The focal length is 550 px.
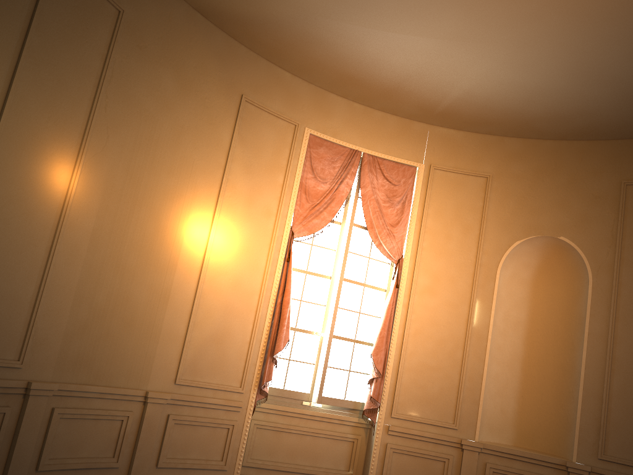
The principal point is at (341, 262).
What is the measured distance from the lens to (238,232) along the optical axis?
17.4 feet

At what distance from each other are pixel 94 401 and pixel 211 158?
233 centimetres

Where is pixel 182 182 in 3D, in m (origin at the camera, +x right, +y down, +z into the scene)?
(-1.42, -0.72, 4.90)

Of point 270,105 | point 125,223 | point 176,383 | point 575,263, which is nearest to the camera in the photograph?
point 125,223

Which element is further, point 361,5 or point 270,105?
point 270,105

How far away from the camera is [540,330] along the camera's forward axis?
20.1 ft

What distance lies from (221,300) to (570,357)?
3674mm

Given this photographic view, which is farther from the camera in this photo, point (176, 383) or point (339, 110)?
point (339, 110)

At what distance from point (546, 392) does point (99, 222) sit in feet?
15.6

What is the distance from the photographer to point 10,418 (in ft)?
12.3

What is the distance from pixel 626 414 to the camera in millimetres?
5194

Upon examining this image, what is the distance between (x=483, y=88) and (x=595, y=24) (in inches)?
50.8

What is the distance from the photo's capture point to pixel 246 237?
5.36 metres

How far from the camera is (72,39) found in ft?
12.8

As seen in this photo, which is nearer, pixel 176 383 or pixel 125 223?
pixel 125 223

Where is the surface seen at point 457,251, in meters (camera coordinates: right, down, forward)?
(1.27, -0.13, 6.05)

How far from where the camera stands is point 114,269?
4.40 m

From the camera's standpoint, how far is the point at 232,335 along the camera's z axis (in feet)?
17.1

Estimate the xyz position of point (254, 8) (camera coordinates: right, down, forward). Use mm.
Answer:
(-758, -2221, 4788)

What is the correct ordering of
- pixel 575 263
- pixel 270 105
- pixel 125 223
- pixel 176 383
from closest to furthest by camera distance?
pixel 125 223
pixel 176 383
pixel 270 105
pixel 575 263

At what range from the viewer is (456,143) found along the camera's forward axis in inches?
248

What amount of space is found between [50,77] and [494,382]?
5.00 metres

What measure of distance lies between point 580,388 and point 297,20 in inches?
174
